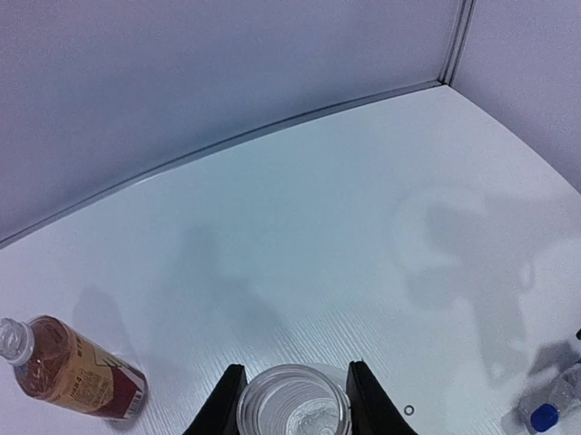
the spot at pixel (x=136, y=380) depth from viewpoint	26.6 centimeters
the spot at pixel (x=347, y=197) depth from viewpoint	45.1 centimeters
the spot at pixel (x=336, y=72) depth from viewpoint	55.9 centimeters
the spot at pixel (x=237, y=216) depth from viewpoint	43.4 centimeters
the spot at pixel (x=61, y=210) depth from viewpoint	44.9 centimeters
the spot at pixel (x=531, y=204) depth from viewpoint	43.8 centimeters
